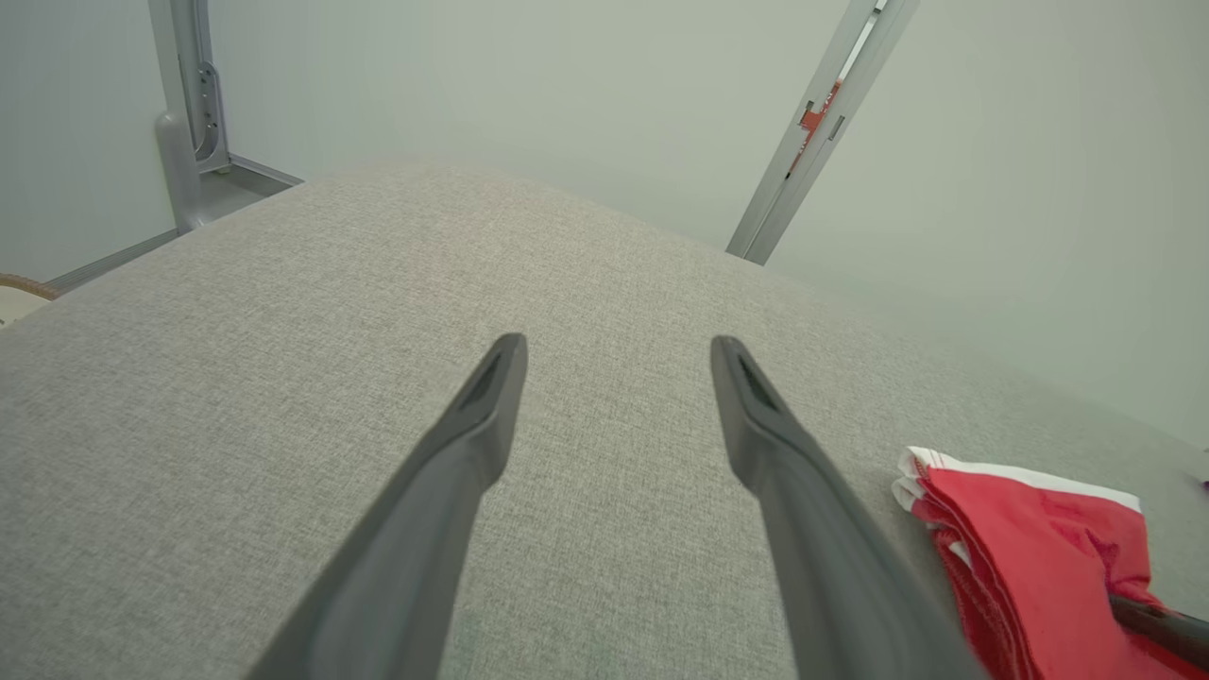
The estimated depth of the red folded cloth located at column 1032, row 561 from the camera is 0.194 m.
